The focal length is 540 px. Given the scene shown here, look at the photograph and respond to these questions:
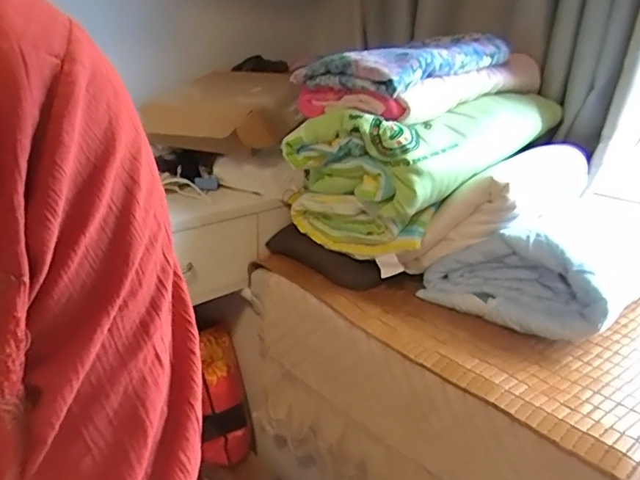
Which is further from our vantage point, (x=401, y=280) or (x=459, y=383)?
(x=401, y=280)

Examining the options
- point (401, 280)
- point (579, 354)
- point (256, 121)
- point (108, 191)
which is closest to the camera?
point (108, 191)

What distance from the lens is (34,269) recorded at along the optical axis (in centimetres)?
19.6

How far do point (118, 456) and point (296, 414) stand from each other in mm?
871

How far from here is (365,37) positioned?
1.567 m

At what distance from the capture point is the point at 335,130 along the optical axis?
3.129ft

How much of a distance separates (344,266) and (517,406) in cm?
44.8

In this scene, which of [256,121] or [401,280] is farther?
[256,121]

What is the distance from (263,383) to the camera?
114.4cm

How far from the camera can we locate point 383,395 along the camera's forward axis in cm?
88.7

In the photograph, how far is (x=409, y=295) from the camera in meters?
1.001

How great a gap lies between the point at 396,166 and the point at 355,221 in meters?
0.176

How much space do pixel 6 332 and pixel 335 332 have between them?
30.76 inches

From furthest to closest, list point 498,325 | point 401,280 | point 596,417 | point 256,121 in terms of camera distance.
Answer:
point 256,121 > point 401,280 > point 498,325 > point 596,417

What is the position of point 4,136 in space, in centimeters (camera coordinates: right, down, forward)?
(-11.1, -3.6, 18.8)

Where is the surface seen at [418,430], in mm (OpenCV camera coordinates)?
(155, 299, 844)

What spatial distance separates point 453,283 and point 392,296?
0.117 metres

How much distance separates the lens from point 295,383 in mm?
1063

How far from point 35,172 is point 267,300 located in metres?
0.913

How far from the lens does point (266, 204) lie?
1.185 m

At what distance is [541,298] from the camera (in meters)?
0.880

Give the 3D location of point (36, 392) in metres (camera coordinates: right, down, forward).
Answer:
(-0.113, 0.061, 0.215)
